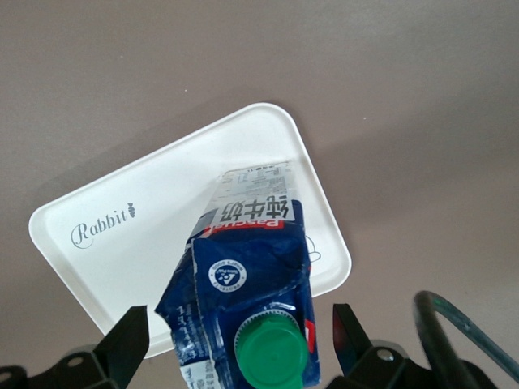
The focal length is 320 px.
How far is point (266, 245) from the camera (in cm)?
14.0
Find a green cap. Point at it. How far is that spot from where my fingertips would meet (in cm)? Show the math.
Where the fingertips would meet: at (240, 309), depth ≈ 16.4 cm
Green cap: at (271, 344), depth ≈ 11.9 cm
Ahead = object depth - fingertip depth = 11.9 - 16.4 = -4.5 cm
Right of the fingertips ≈ 1.5 cm
Down from the fingertips ≈ -0.3 cm
Distance = √(ahead² + right² + down²) = √((-4.5)² + 1.5² + (-0.3)²) = 4.8 cm
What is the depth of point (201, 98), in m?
0.303
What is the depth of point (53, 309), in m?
0.386
